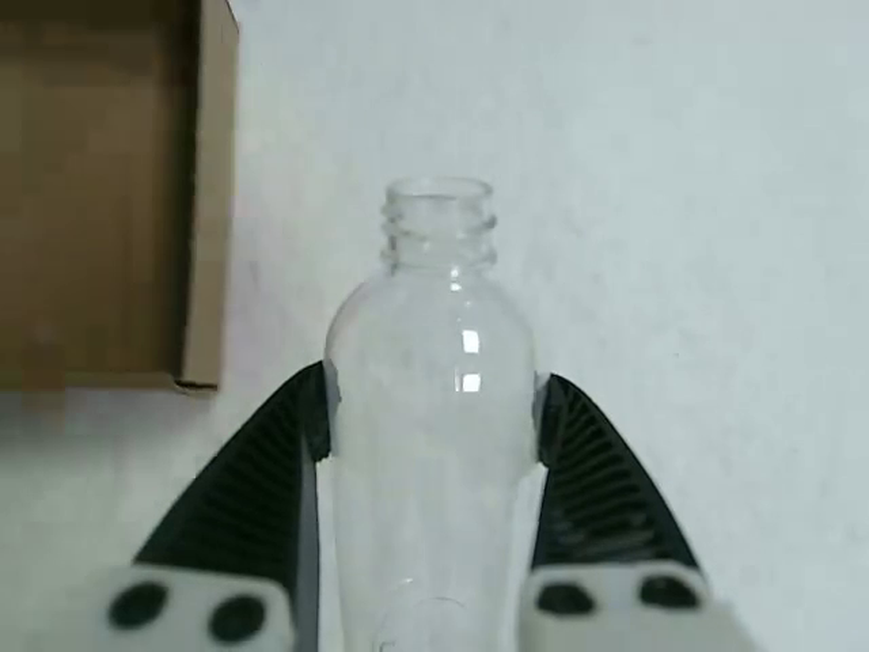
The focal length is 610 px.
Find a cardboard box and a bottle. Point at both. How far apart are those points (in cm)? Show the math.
Cardboard box: at (118, 88), depth ≈ 26.2 cm
Bottle: at (429, 349), depth ≈ 12.2 cm
Difference in the image plane ≈ 17.3 cm
Depth difference = 26.2 - 12.2 = 14.0 cm
Total distance = √(difference in the image plane² + depth difference²) = √(17.3² + 14.0²) = 22.3 cm
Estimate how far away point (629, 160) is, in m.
0.282
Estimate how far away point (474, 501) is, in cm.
13.0
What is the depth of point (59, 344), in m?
0.247
